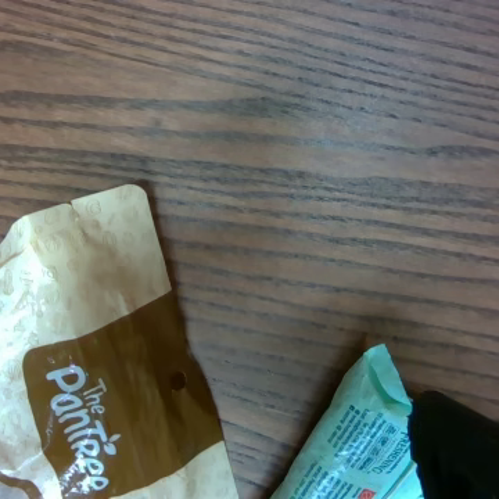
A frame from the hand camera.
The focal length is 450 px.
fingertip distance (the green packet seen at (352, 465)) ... 9 centimeters
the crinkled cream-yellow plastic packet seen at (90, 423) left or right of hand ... left
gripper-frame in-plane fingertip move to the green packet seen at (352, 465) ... right by 6 centimeters; down by 6 centimeters
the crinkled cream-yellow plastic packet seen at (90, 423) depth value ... 16 centimeters
